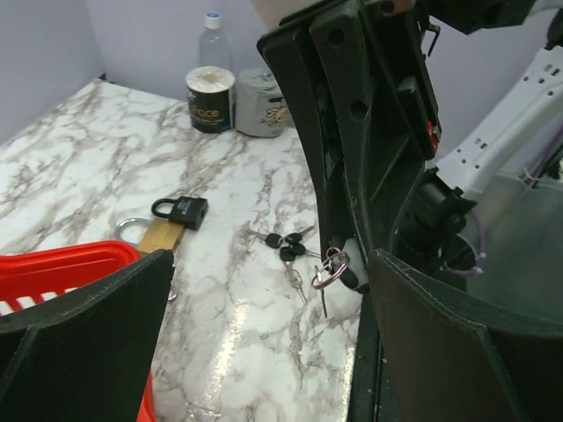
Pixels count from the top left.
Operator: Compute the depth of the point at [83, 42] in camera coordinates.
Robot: ~77.9 centimeters
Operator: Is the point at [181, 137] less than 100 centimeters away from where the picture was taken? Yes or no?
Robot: yes
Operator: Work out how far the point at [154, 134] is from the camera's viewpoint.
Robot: ~71.8 centimeters
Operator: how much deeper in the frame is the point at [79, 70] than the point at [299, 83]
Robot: ~62.4 centimeters
